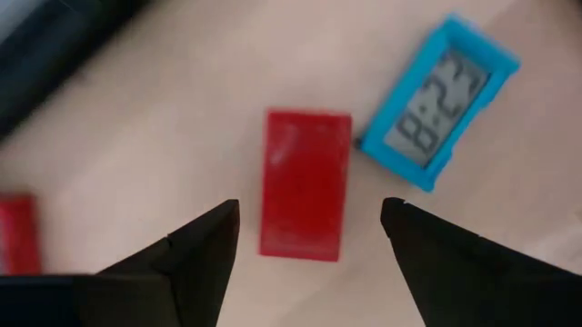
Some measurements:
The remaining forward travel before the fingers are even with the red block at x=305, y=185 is 0.5 in.
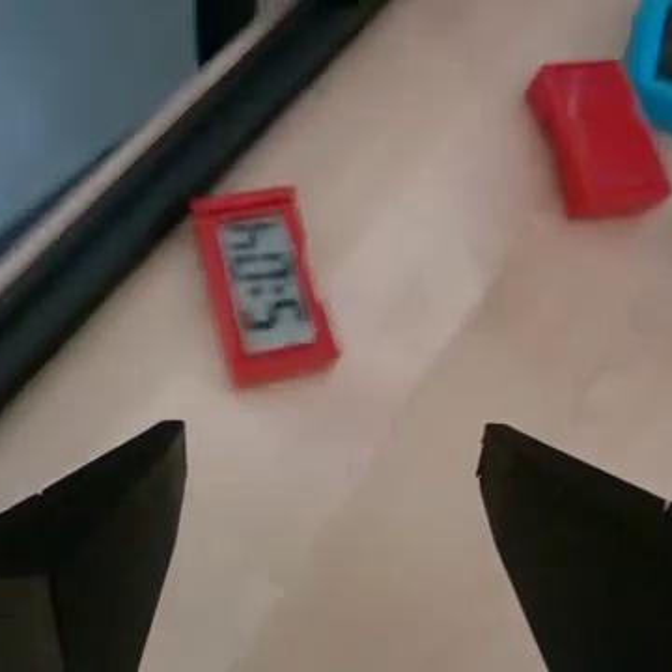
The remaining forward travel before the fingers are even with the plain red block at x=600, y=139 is 5.4 in.
